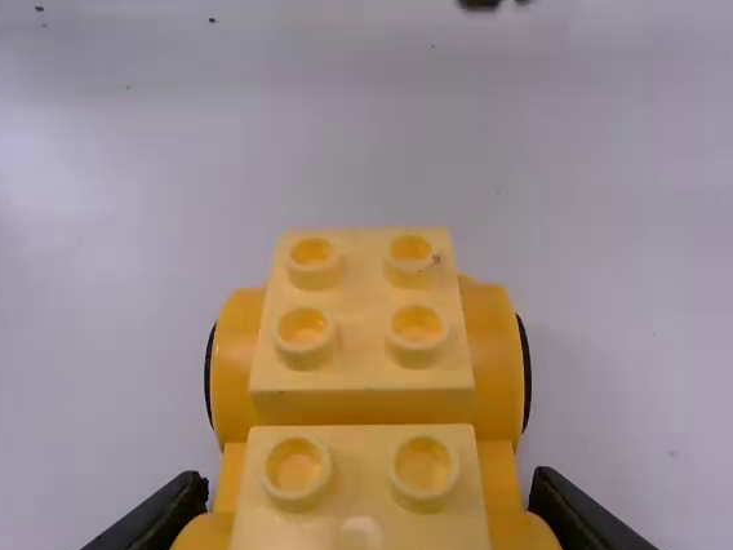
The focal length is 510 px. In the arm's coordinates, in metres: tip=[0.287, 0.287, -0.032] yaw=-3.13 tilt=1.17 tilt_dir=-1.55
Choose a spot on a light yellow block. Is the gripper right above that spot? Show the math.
Light yellow block: at (361, 520)
Where the gripper would land: (369, 500)
Gap right in the image ~ 0.000 m
Gap up in the image ~ -0.014 m
Image right, in the arm's axes = (cos(yaw), sin(yaw)) = (cos(-3.13), sin(-3.13)) = (-1.000, -0.012)
Image up, in the arm's axes = (-sin(yaw), cos(yaw)) = (0.012, -1.000)
Move = gap right * image right + gap up * image up = 0.000 * (-1.000, -0.012) + (-0.014) * (0.012, -1.000) = (0.000, 0.014) m
New position = tip + move = (0.287, 0.287) + (0.000, 0.014) = (0.287, 0.301) m
Length of the move = sqrt(0.000**2 + 0.014**2) = 0.014 m
Lined up (within 0.02 m)? 0.014 < 0.02, so yes
